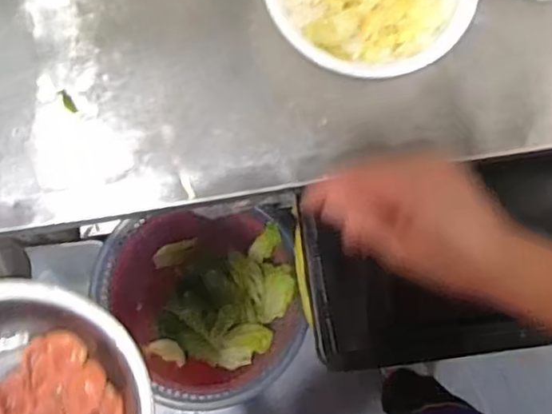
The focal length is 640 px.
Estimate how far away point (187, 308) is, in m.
0.963
